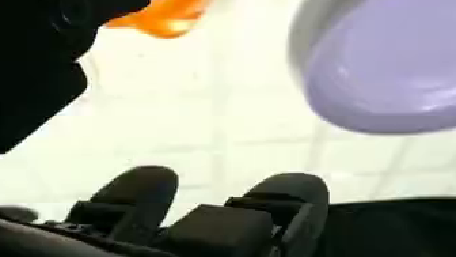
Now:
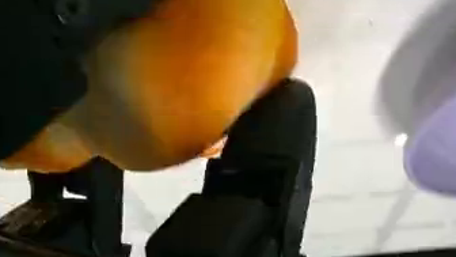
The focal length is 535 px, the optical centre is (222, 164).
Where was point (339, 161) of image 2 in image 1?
[268, 105]
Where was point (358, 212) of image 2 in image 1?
[285, 158]
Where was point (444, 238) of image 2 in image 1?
[353, 191]
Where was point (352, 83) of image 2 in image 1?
[273, 38]
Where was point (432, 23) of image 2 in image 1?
out of view
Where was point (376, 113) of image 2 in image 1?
[290, 64]
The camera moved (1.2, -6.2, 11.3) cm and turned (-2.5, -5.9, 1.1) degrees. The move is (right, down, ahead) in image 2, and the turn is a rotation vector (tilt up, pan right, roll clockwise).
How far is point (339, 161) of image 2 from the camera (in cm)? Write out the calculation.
In image 1: (268, 105)
Lens distortion: small
Corrected for the turn = (268, 105) rotated by (2.5, 5.9, -1.1) degrees = (323, 79)
Disparity in y = 79 - 161 = -82 px
Pixels from centre = 79 - 164 = -85 px
Depth = (focal length * move down - pixels from centre * move ahead) / disparity = (535 * (-6.2) - (-85) * 11.3) / (-82) = (-3317 - (-960.5)) / (-82) = -2356.5 / (-82) = 28.7 cm
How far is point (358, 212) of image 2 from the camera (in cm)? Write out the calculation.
In image 1: (285, 158)
Lens distortion: small
Corrected for the turn = (285, 158) rotated by (2.5, 5.9, -1.1) degrees = (342, 133)
Disparity in y = 133 - 212 = -79 px
Pixels from centre = 133 - 164 = -31 px
Depth = (focal length * move down - pixels from centre * move ahead) / disparity = (535 * (-6.2) - (-31) * 11.3) / (-79) = (-3317 - (-350.3)) / (-79) = -2966.7 / (-79) = 37.6 cm
